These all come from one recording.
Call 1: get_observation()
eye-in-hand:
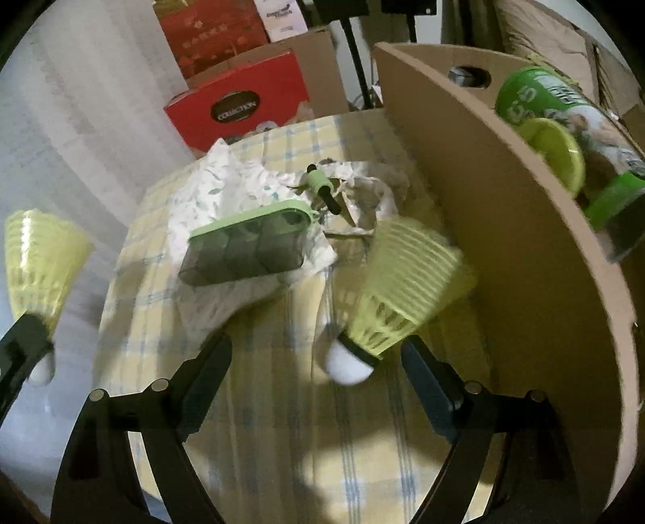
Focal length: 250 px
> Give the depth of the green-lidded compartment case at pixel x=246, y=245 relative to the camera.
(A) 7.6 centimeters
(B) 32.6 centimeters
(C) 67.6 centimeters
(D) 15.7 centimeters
D
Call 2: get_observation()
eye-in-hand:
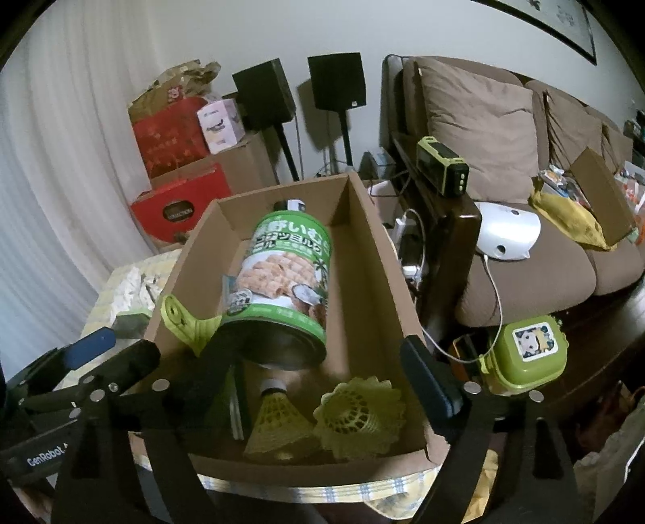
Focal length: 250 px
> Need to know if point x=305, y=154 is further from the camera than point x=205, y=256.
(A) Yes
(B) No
A
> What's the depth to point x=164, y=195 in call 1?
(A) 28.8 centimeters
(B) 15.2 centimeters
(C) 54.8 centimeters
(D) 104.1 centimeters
A
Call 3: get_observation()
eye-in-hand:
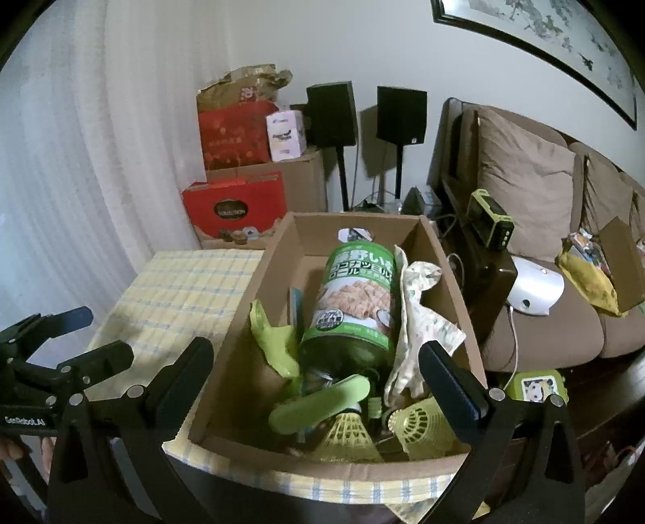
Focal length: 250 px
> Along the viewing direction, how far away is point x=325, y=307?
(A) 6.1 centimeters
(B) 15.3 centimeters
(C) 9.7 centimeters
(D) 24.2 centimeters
D
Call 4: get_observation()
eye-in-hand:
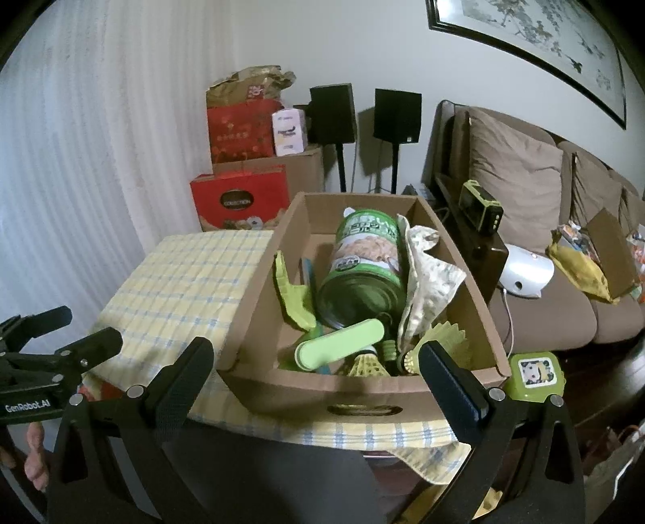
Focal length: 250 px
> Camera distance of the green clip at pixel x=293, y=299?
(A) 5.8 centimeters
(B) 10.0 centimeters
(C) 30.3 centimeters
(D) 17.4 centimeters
C
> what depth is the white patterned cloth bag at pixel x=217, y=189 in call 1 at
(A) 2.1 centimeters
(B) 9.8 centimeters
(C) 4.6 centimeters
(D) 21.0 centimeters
D
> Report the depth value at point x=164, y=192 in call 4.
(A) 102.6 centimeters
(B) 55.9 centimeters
B
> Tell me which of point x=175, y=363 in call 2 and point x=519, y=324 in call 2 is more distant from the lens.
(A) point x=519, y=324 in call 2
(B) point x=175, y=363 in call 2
A
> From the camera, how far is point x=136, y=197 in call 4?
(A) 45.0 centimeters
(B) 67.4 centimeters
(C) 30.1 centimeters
A
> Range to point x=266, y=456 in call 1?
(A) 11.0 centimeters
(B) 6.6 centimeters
A
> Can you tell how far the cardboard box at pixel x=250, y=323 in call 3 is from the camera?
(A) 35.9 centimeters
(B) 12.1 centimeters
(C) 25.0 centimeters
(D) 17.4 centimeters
C
